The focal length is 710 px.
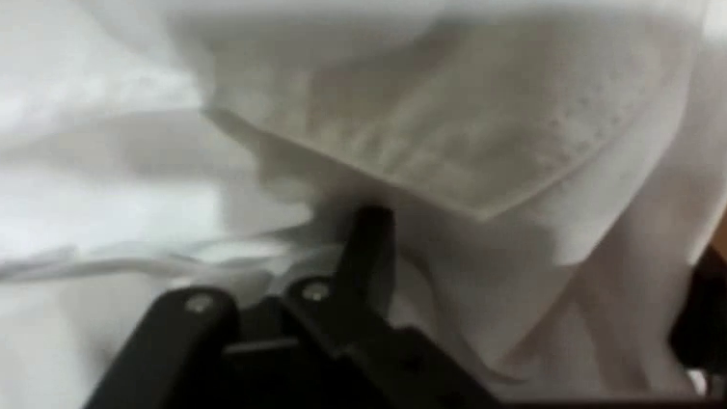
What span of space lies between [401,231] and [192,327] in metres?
0.06

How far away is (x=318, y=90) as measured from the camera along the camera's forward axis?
0.15m

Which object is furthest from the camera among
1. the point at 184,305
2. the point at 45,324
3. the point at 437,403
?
the point at 45,324

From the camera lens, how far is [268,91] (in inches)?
5.98

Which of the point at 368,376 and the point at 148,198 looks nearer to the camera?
the point at 368,376

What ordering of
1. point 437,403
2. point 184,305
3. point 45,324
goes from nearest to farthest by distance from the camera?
point 437,403 → point 184,305 → point 45,324

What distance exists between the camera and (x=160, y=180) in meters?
0.15

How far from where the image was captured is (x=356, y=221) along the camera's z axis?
0.15 metres

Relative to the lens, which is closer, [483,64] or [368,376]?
[368,376]

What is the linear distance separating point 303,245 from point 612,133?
0.234 ft

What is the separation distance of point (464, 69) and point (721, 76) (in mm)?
61

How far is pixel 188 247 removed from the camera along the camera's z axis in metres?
0.15

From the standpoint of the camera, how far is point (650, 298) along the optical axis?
0.15 m

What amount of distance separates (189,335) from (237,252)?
4.6 centimetres

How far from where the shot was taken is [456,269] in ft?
0.52

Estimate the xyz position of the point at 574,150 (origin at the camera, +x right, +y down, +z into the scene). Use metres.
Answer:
(0.045, -0.012, 0.150)

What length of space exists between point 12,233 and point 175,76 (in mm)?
46

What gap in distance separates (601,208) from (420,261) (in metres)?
0.04

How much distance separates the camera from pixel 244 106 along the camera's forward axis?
0.15m

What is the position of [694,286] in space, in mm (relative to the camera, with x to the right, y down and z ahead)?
(68, 17, 143)

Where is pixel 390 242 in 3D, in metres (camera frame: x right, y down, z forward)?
(0.006, 0.008, 0.150)

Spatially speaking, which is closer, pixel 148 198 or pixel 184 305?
pixel 184 305

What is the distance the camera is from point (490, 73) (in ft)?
0.50
